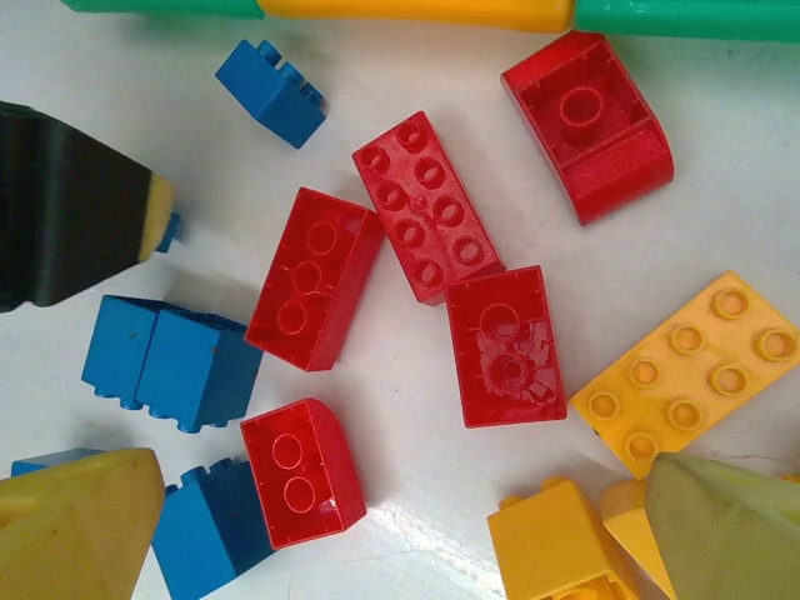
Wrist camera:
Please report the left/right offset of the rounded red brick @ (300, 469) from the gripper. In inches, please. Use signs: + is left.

1.5

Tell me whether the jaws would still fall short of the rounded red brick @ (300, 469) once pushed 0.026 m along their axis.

Yep

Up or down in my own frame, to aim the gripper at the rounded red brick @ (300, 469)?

down

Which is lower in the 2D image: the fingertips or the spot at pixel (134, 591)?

The spot at pixel (134, 591)

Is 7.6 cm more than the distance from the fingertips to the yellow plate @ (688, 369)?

Nope

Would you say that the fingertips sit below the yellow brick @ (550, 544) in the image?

Nope

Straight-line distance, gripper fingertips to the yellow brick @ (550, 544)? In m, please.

0.078

